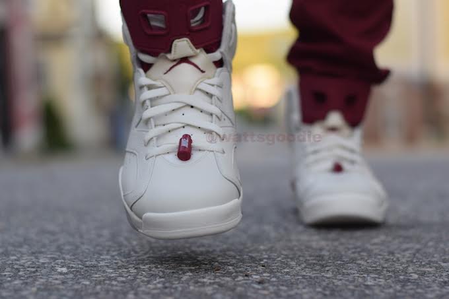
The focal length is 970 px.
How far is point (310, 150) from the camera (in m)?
1.169
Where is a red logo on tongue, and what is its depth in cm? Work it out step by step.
Position in the image: (185, 61)
Edges: (164, 73), (205, 71)
Span in pixels = sqrt((205 - 164)**2 + (73 - 71)**2) = 41 px
True span ~ 4.1 cm
Distance from the camera = focal length * true span / span in pixels = 970 * 4.1 / 41 = 97.0 cm
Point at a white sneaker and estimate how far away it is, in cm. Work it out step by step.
Position in the image: (332, 171)
Edges: (290, 90), (360, 223)
Span in pixels = sqrt((360 - 290)**2 + (223 - 90)**2) = 150 px
True span ~ 17.8 cm
Distance from the camera = focal length * true span / span in pixels = 970 * 17.8 / 150 = 115.1 cm
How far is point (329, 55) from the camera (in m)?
1.174
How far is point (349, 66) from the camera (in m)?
1.174
